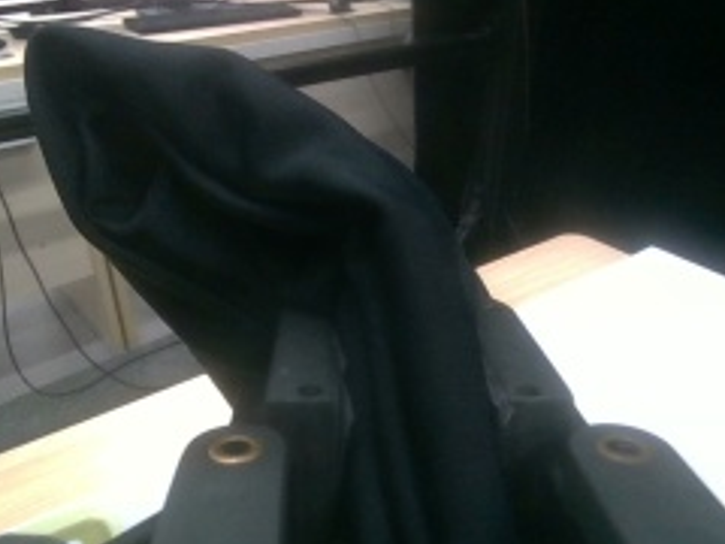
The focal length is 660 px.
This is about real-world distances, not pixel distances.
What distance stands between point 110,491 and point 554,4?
4.218 ft

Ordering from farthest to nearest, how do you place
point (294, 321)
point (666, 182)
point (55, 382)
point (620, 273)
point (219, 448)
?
point (55, 382)
point (666, 182)
point (620, 273)
point (294, 321)
point (219, 448)

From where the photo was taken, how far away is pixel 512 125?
149.6cm

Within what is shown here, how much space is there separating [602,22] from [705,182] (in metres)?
0.37

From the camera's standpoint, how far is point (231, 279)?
0.346 ft

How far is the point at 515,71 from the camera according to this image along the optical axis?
143.9 centimetres

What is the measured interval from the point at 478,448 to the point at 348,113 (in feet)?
5.47

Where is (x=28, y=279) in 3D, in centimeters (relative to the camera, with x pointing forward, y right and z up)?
(134.8, -70.8, -1.6)

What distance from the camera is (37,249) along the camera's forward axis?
1.35m

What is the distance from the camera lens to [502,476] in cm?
7.7

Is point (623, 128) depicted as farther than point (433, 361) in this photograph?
Yes

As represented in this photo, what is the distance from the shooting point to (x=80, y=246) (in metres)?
1.42

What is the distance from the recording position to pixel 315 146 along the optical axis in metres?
0.10

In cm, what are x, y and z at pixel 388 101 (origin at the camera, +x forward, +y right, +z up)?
(176.2, 6.6, 45.0)

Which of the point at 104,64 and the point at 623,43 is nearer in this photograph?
the point at 104,64

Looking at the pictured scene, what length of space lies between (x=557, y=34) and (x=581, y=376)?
3.405 feet

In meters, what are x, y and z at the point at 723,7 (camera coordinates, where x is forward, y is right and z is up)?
(1.053, 0.555, 0.406)

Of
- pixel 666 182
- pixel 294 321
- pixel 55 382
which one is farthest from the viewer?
pixel 55 382

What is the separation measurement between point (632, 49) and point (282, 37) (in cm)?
72.7

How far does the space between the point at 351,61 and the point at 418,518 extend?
1.26 metres

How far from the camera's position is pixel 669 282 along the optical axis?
66.3 centimetres

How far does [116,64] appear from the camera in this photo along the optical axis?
0.10m

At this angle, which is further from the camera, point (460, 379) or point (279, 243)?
point (279, 243)
